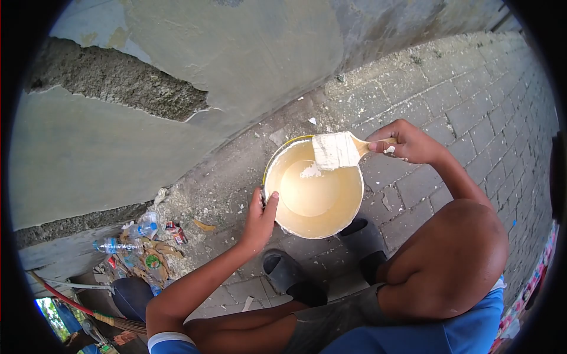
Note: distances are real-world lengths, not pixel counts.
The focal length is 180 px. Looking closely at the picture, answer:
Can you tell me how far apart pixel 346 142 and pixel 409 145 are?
4.60 inches

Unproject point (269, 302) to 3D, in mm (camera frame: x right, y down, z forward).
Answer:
(-66, 481, 578)

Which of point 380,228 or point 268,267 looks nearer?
point 380,228

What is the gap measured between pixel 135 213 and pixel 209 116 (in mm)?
585

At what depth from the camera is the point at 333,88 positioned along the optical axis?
0.494 meters

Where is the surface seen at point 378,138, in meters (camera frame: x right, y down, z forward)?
(0.165, -0.070, 0.291)

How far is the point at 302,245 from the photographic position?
0.554 metres

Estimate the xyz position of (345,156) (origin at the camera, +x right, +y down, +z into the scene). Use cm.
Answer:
(10.8, -3.8, 32.6)

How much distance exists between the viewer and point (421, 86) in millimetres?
430

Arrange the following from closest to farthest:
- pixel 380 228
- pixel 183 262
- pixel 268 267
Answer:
1. pixel 380 228
2. pixel 268 267
3. pixel 183 262

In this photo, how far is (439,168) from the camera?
0.236 metres

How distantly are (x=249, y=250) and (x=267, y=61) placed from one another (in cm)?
36.0

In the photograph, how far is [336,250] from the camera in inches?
20.99

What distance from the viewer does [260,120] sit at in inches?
20.94

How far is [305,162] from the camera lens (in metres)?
0.531

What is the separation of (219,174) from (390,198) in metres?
0.558

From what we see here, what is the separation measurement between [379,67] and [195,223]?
0.862 m

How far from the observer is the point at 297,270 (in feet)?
1.748

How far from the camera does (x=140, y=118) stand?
222 mm

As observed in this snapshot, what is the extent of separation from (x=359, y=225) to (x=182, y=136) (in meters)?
0.520

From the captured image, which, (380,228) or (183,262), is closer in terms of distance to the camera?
(380,228)

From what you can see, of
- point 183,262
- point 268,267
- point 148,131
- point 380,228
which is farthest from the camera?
point 183,262
